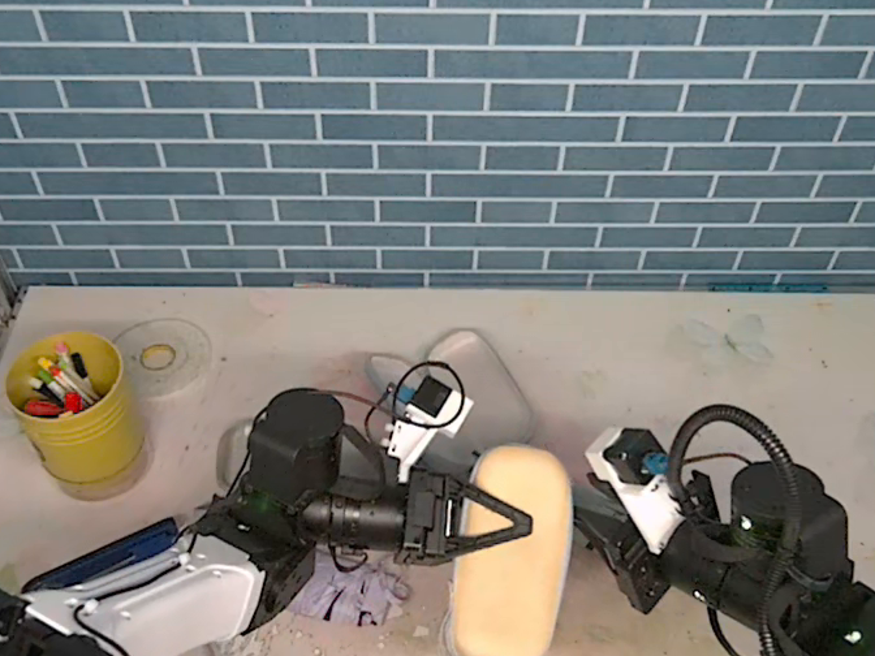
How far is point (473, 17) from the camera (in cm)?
98.2
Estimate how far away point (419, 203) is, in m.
1.165
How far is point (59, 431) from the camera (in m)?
0.924
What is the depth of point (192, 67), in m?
1.023
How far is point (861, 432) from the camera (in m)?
1.110
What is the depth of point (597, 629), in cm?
94.3
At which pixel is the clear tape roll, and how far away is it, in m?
(160, 358), 1.168 m
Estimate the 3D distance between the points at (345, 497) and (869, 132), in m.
0.770
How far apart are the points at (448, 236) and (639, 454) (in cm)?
60.6
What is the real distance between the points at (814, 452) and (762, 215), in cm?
30.1
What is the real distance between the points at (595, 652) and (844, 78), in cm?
66.7
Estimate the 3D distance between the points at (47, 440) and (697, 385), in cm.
73.7
